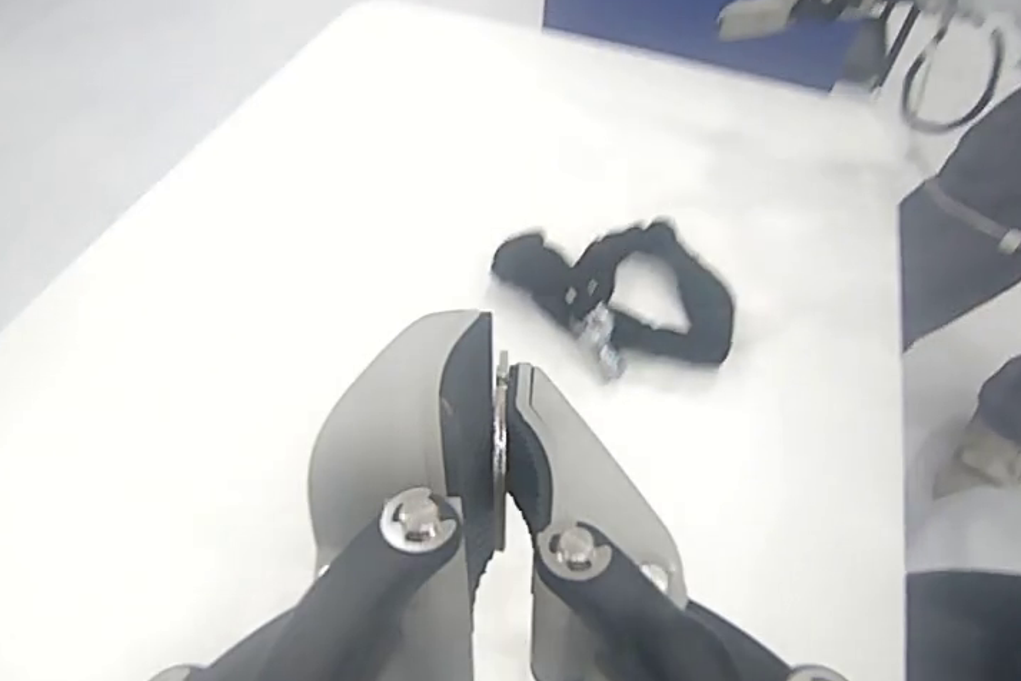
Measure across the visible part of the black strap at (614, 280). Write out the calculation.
True span: about 17.1 cm
Endpoints: (492, 261), (732, 300)
Apparent span = sqrt((732 - 492)^2 + (300 - 261)^2) = 243 px
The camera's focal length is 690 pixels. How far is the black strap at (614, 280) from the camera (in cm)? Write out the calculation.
Distance from the camera = focal length * true span / apparent span = 690 * 17.1 / 243 = 48.6 cm
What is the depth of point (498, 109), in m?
0.649
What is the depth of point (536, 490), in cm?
11.4
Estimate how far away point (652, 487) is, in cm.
41.0
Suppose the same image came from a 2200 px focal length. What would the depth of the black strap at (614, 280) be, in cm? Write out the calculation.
Distance from the camera = focal length * true span / apparent span = 2200 * 17.1 / 243 = 154.8 cm
